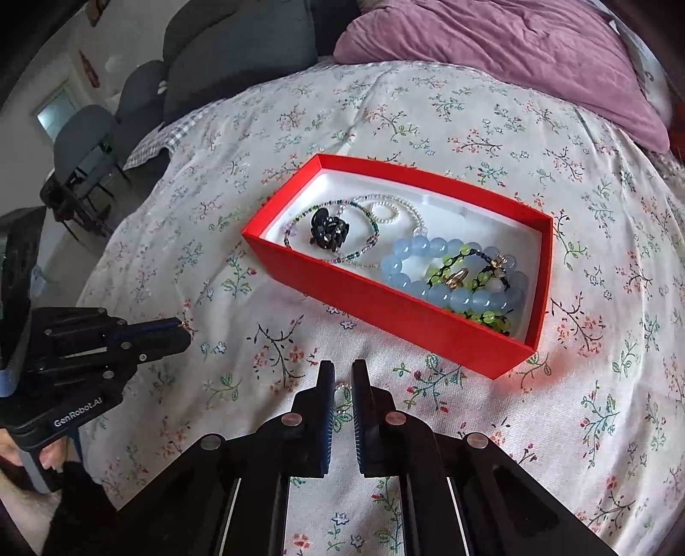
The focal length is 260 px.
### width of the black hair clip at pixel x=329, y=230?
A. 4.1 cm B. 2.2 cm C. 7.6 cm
B. 2.2 cm

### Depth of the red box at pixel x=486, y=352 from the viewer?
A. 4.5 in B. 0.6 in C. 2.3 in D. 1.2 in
A. 4.5 in

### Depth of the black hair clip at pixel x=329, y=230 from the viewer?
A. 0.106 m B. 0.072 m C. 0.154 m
C. 0.154 m

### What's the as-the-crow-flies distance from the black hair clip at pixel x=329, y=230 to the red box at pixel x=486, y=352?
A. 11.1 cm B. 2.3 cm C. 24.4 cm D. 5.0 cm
A. 11.1 cm

